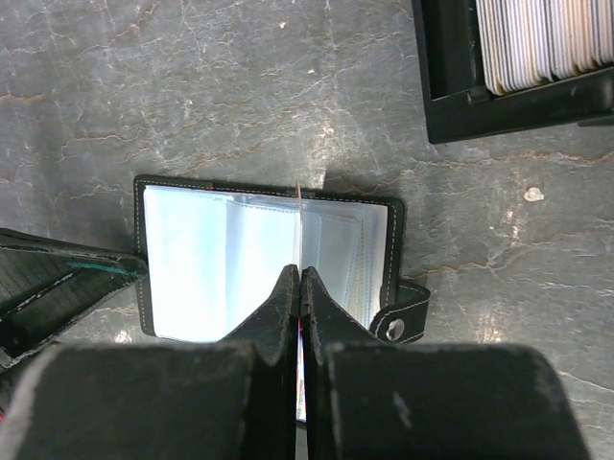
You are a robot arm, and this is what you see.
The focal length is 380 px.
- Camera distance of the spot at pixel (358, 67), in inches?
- 6.7 inches
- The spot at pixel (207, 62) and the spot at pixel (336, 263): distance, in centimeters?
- 12.3 centimeters
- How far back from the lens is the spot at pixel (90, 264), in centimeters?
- 21.4 centimeters
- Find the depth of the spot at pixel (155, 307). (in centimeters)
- 23.6 centimeters
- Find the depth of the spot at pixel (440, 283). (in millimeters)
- 179 millimeters
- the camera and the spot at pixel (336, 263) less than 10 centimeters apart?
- no
